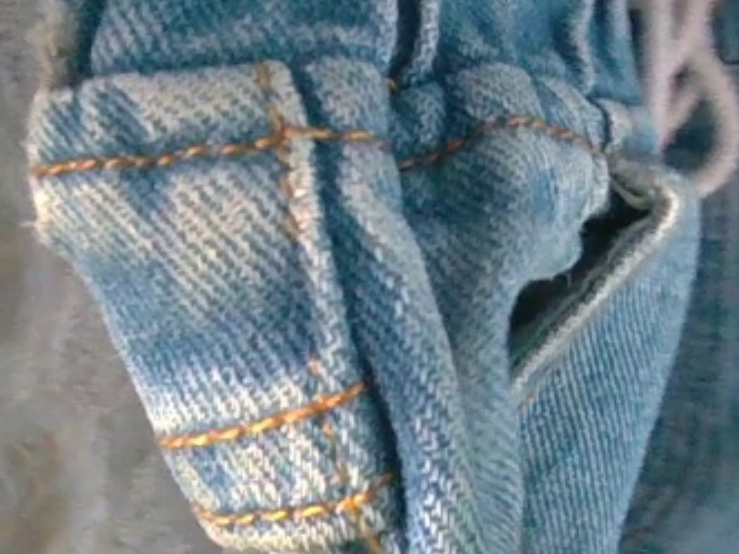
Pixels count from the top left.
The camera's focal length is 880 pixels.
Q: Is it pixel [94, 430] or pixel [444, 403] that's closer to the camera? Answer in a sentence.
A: Comparing pixel [94, 430] with pixel [444, 403], the nearer to the camera is pixel [444, 403].
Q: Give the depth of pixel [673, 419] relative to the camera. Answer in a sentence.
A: Seen from the camera, pixel [673, 419] lies at a depth of 23.2 centimetres.
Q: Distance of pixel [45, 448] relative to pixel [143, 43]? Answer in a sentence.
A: Going straight from pixel [143, 43] to pixel [45, 448] covers 13.0 centimetres.
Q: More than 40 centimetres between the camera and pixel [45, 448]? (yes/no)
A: no
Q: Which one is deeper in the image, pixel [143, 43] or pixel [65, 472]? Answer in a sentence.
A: When pixel [65, 472] and pixel [143, 43] are compared by camera distance, the farther is pixel [65, 472].
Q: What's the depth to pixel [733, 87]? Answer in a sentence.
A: Measured from the camera, pixel [733, 87] is 20.7 centimetres away.
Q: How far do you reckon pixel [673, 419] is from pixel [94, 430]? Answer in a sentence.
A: The 3D distance between pixel [673, 419] and pixel [94, 430] comes to 14.7 centimetres.
